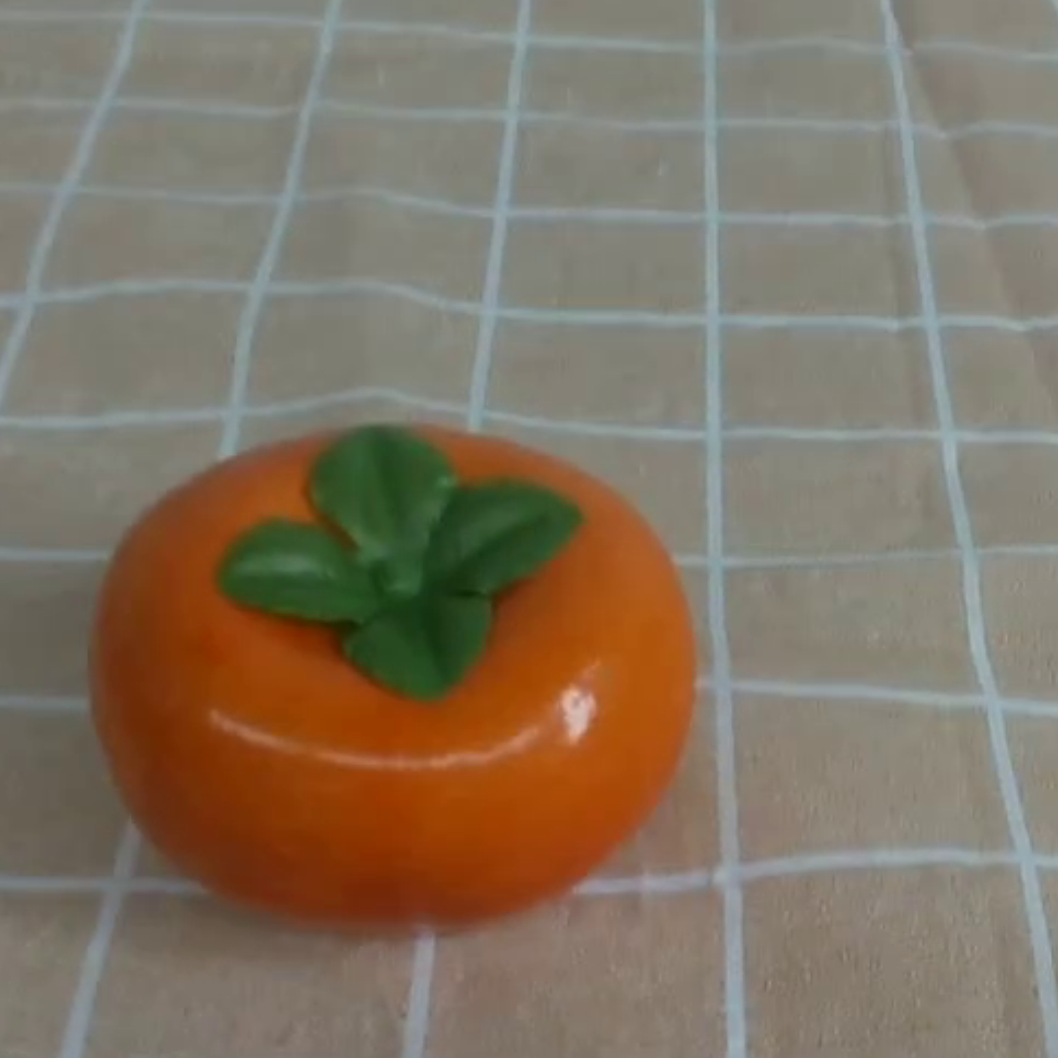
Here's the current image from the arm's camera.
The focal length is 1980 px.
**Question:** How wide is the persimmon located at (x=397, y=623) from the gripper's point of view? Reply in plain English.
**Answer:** The persimmon located at (x=397, y=623) measures 3 in across.

